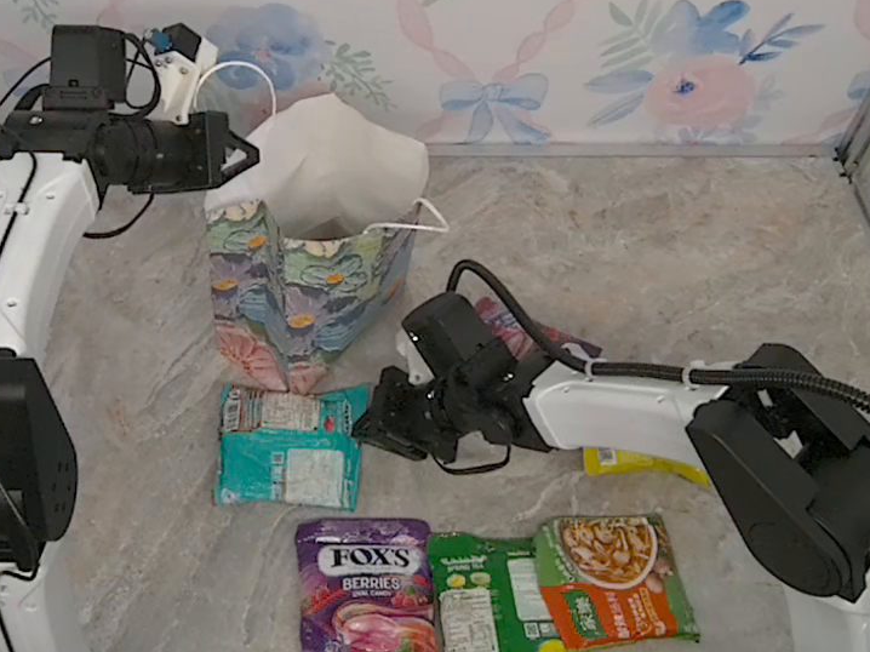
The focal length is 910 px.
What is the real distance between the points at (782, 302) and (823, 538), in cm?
61.6
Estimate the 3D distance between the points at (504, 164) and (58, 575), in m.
0.820
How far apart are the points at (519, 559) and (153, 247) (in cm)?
57.1
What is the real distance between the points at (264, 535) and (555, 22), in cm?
69.0
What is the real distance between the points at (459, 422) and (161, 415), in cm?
34.8
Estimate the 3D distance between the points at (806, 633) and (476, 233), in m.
0.631
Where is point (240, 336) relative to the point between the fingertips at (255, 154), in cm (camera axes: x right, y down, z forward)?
-2.8, 18.8, 9.9
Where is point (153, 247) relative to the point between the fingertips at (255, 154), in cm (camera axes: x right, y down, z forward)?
-15.7, 9.2, 24.0
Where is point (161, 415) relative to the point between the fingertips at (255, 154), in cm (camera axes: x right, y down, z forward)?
-11.3, 27.3, 9.5
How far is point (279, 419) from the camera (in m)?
0.940
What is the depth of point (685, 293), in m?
1.093
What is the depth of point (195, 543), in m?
0.895
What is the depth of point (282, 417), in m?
0.943
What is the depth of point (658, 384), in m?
0.617
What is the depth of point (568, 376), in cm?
68.8
